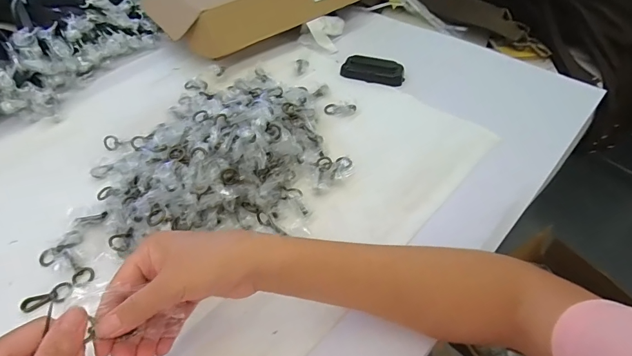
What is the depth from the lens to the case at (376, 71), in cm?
64.0
